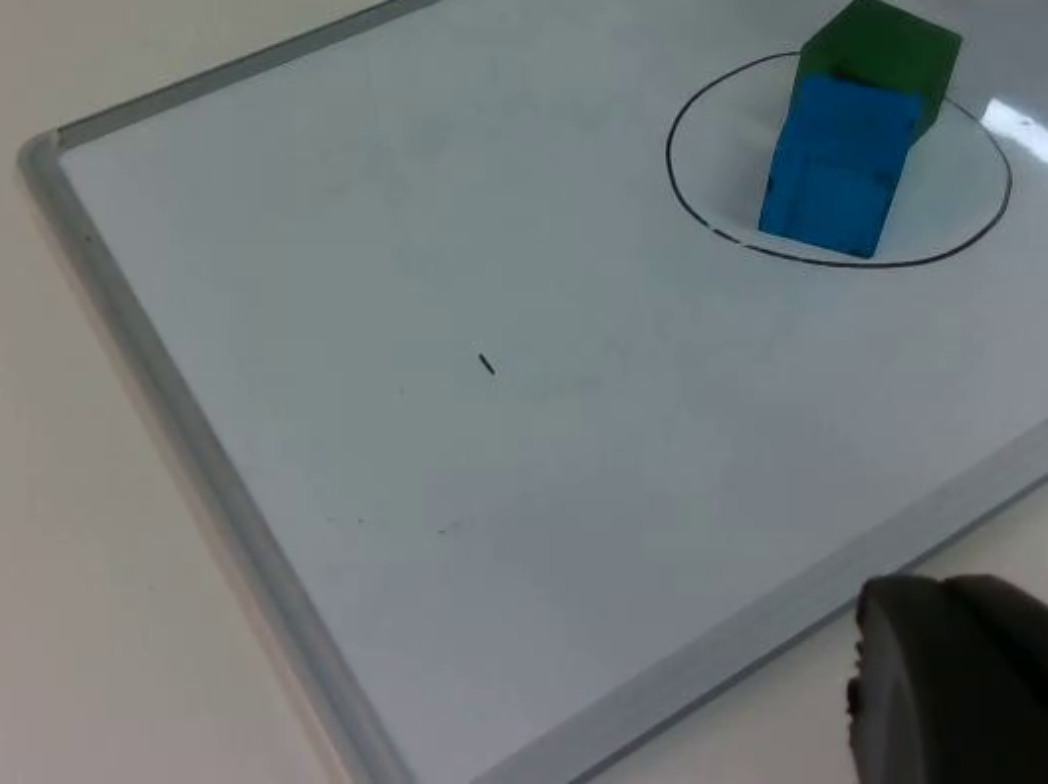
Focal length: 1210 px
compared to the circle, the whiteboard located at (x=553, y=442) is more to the left in this shot.
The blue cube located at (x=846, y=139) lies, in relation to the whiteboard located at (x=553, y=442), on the right side of it in the image.
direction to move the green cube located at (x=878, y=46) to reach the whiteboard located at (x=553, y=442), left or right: left
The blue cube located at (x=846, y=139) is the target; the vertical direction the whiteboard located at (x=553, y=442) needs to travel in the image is up.
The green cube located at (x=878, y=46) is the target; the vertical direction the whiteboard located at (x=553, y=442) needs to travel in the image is up.
